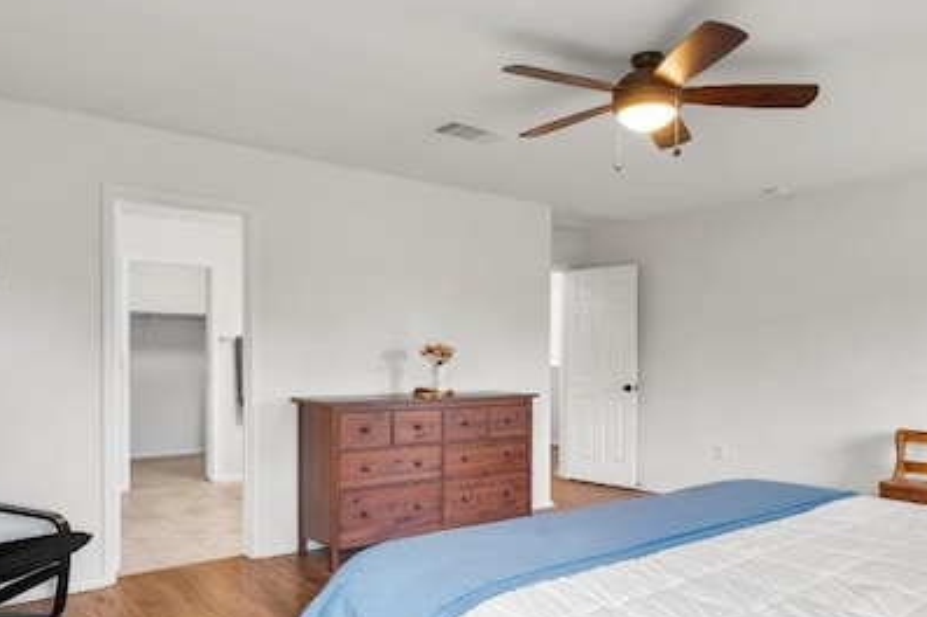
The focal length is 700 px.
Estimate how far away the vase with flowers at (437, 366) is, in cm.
485.9
